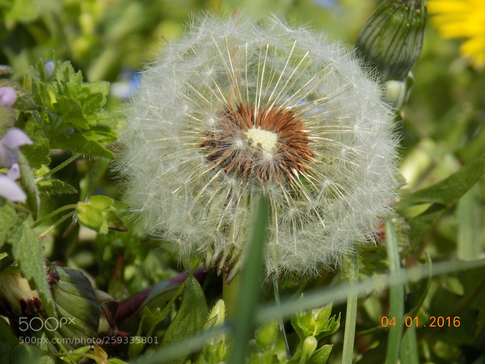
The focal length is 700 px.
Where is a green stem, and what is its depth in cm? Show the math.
Pixel: (278, 305)
Edges: (273, 273), (288, 355)
Span in the image = √((288 - 273)² + (355 - 273)²) = 83 px
True span ≈ 1.2 cm
Depth = focal length × true span / span in the image = 700 × 1.2 / 83 = 10.1 cm
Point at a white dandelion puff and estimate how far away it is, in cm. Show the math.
Pixel: (259, 145)
Edges: (127, 110), (395, 184)
Span in the image = √((395 - 127)² + (184 - 110)²) = 278 px
True span ≈ 4.6 cm
Depth = focal length × true span / span in the image = 700 × 4.6 / 278 = 11.6 cm
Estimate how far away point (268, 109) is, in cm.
12.1
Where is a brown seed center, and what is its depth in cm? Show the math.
Pixel: (258, 143)
Edges: (203, 139), (310, 148)
Span in the image = √((310 - 203)² + (148 - 139)²) = 107 px
True span ≈ 1.8 cm
Depth = focal length × true span / span in the image = 700 × 1.8 / 107 = 11.8 cm
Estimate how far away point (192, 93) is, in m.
0.12
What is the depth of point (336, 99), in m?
0.12
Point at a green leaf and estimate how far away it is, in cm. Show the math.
Pixel: (31, 261)
Edges: (17, 224), (52, 315)
Span in the image = √((52 - 17)² + (315 - 224)²) = 97 px
True span ≈ 1.3 cm
Depth = focal length × true span / span in the image = 700 × 1.3 / 97 = 9.4 cm
